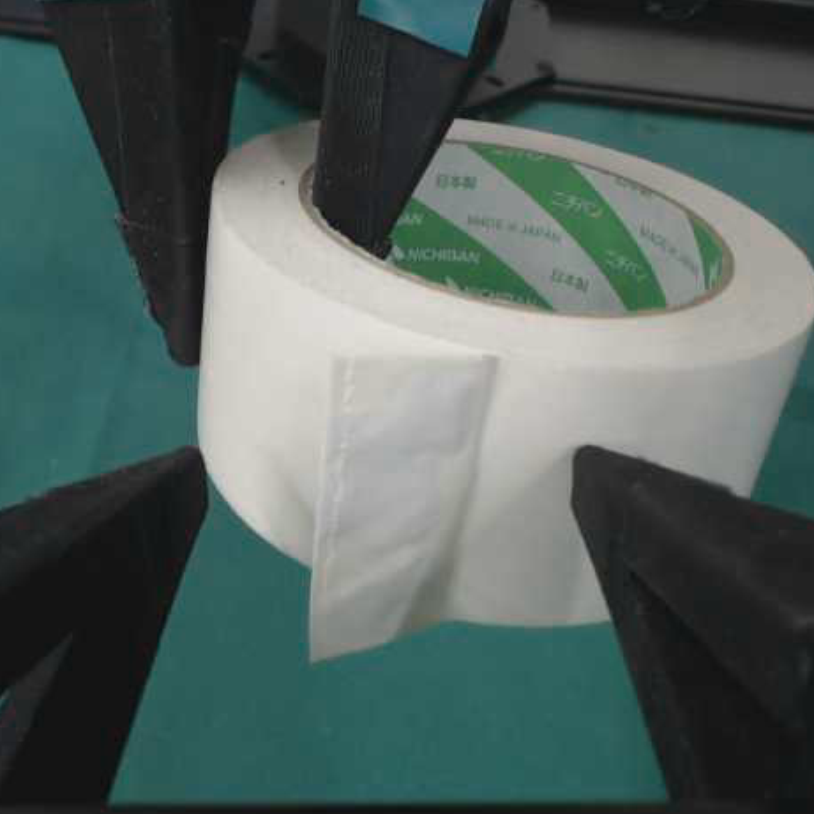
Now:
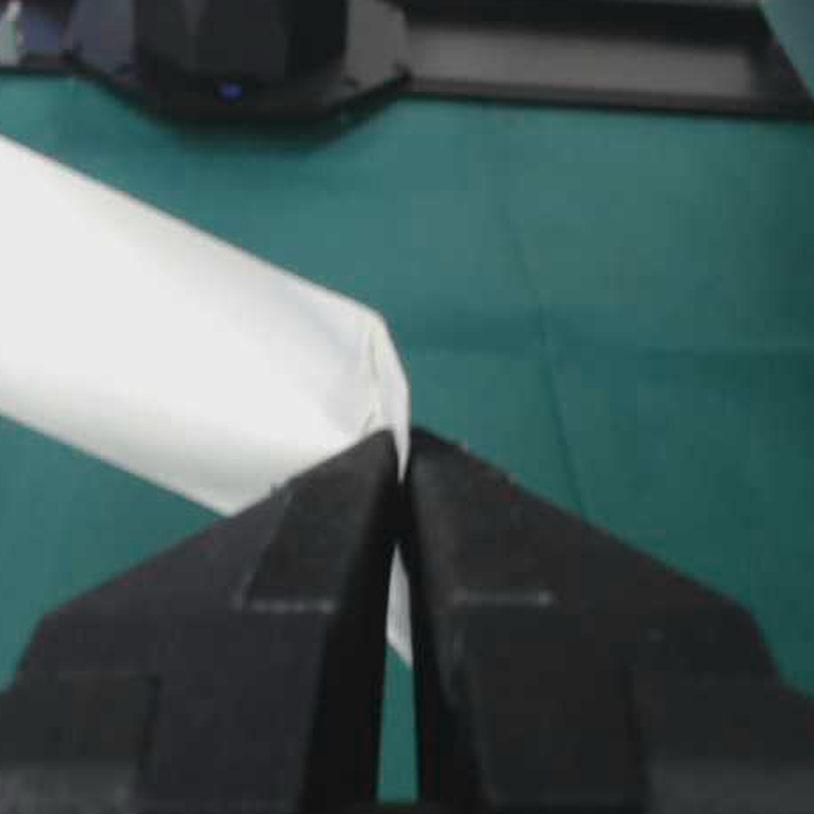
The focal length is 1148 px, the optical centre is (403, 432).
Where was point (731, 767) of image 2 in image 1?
on the gripper
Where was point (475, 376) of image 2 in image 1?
hidden
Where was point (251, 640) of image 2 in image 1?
on the gripper
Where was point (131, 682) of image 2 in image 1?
on the gripper
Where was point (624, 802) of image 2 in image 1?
on the gripper
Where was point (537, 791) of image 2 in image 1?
on the gripper
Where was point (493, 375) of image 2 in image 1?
hidden
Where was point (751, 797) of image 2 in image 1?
on the gripper
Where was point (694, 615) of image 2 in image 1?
on the gripper
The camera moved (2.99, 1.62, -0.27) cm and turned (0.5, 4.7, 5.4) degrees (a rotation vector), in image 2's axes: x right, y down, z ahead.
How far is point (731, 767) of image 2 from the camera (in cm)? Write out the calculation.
In image 1: it moves with the camera, so can't triangulate
Depth ≈ 7.0 cm
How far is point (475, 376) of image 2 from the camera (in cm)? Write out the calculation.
In image 1: hidden, so can't triangulate
Depth ≈ 43.2 cm
